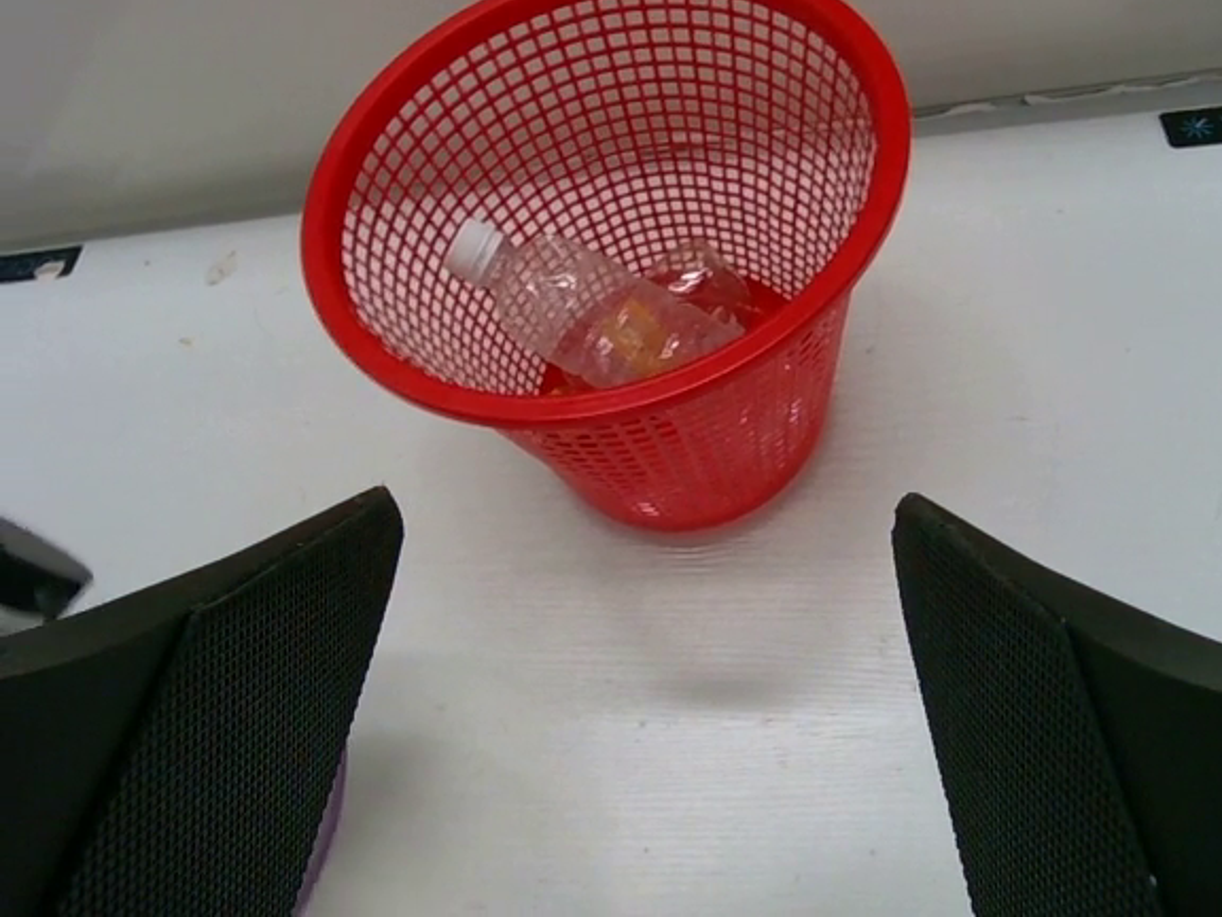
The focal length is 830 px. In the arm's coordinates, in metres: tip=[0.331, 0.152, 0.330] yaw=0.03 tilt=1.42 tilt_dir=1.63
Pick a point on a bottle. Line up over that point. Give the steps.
Bottle: pixel (609, 327)
Spot straight below the gripper: (797, 763)
Gap right in the picture ≈ -0.075 m
Gap up in the picture ≈ 0.201 m
Picture right, in the arm's axes = (cos(yaw), sin(yaw)) = (cos(0.03), sin(0.03)) = (1.000, 0.030)
Picture up, in the arm's axes = (-sin(yaw), cos(yaw)) = (-0.030, 1.000)
Move = gap right × picture right + gap up × picture up = -0.075 × (1.000, 0.030) + 0.201 × (-0.030, 1.000) = (-0.081, 0.199) m
New position = tip + move = (0.331, 0.152) + (-0.081, 0.199) = (0.250, 0.351) m
Distance to move = √((-0.081)² + 0.199²) = 0.215 m
Already lined up (within 0.02 m)? 0.215 ≥ 0.02, so no
